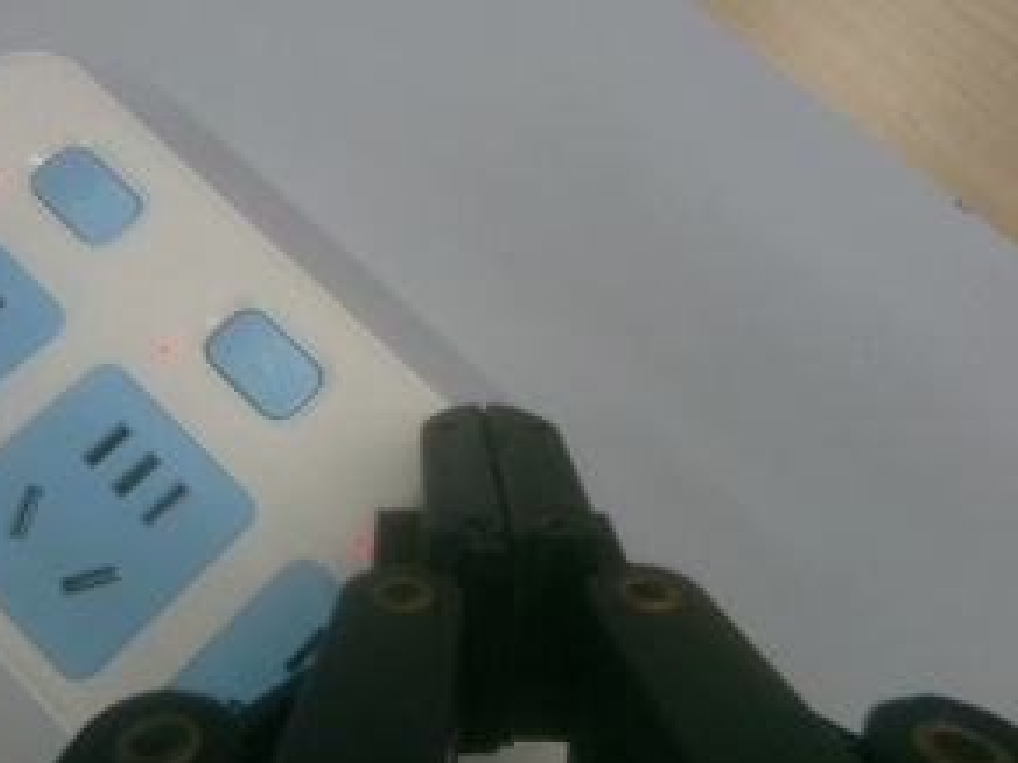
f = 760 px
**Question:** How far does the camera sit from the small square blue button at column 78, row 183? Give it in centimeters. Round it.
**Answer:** 12 centimeters from the camera.

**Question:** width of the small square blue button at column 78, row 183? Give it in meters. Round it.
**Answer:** About 0.01 meters, judging by the image.

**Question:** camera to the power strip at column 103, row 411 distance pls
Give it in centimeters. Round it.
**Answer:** Around 11 centimeters.

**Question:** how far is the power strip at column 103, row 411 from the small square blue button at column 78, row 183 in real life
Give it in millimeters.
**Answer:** That's roughly 40 millimeters.

